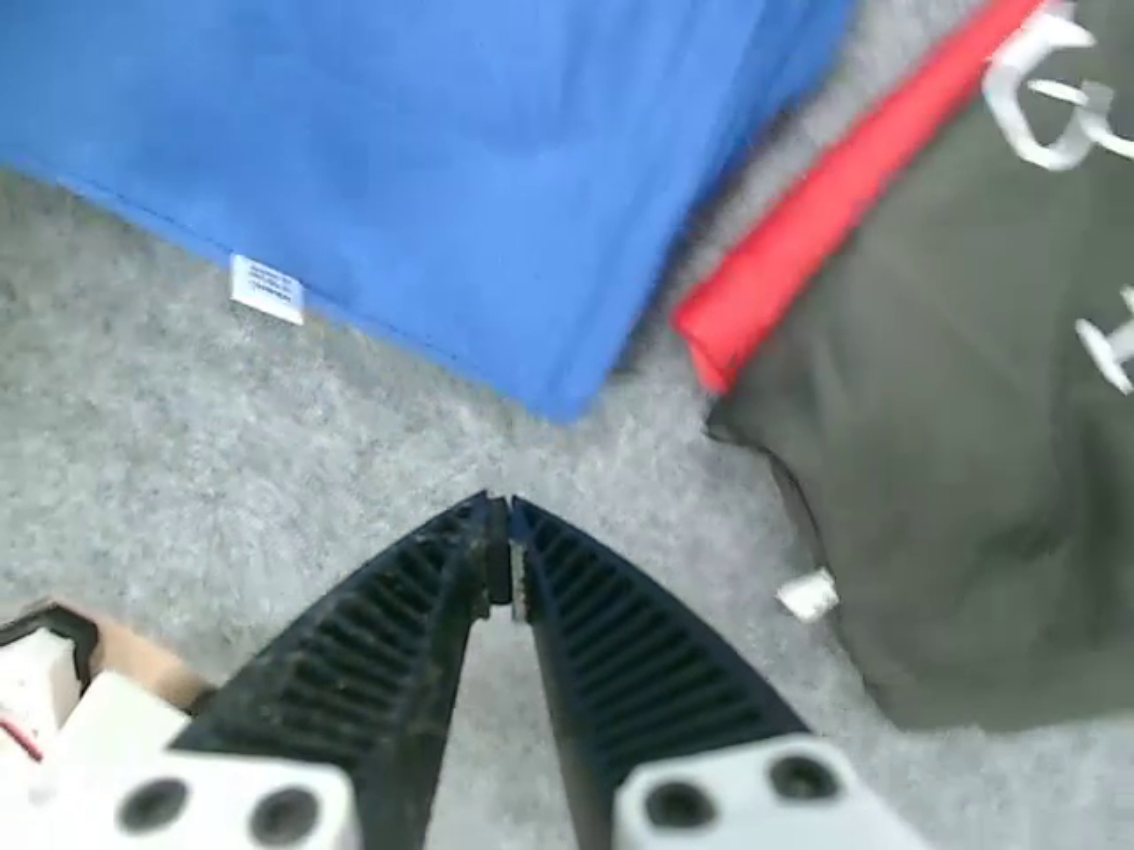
Would the centre of the photo get closer to the red shirt at 833,213 if the red shirt at 833,213 were nudged slightly rightward?

no

If this photo were cut into a left photo and a right photo, which one, left or right, would the dark shirt at 957,443 mostly be missing from?

left

